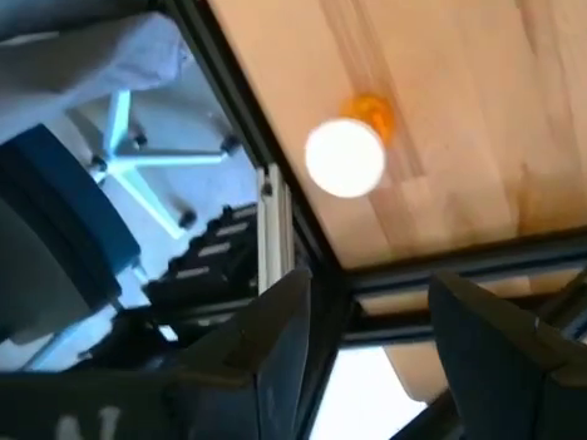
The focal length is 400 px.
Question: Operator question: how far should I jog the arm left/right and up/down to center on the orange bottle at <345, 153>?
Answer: 1 centimetre left, 1 centimetre up

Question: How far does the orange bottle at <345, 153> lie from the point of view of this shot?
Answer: 22 centimetres

